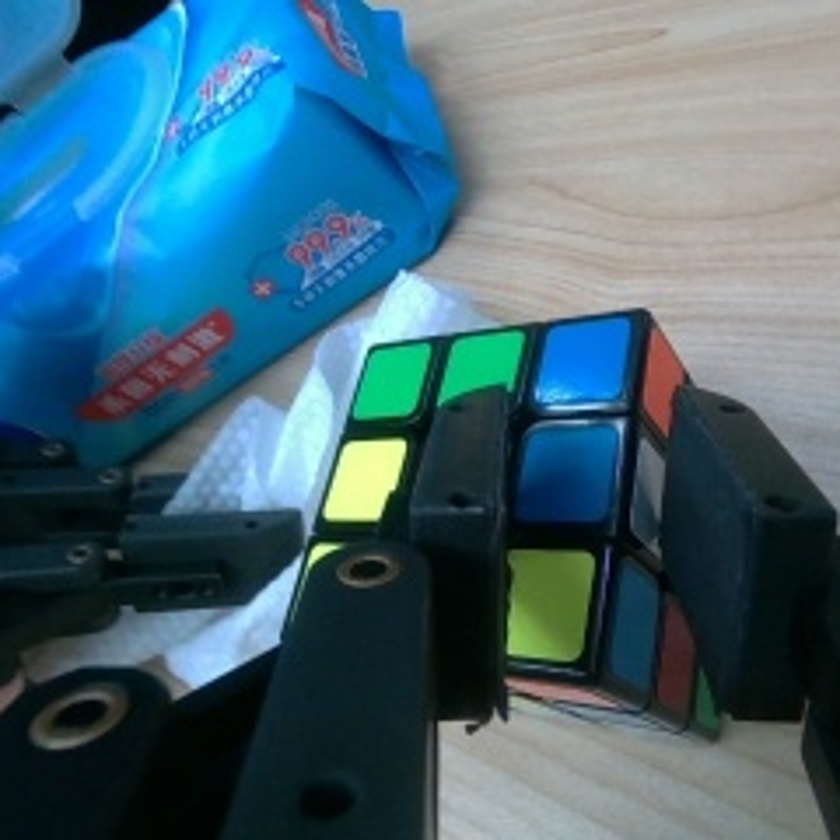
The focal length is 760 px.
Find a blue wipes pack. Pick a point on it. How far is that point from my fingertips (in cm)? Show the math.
Where the fingertips would meet: pixel (573, 463), depth ~ 11.2 cm
Blue wipes pack: pixel (218, 180), depth ~ 20.2 cm
Forward = object depth - fingertip depth = 20.2 - 11.2 = 9.0 cm
Right of the fingertips ~ -8.7 cm
Down from the fingertips ~ -7.0 cm
Total distance = sqrt(forward**2 + right**2 + down**2) = sqrt(9.0**2 + (-8.7)**2 + (-7.0)**2) = 14.3 cm
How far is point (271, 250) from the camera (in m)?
0.217
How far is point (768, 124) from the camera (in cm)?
19.6
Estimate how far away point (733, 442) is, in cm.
8.5
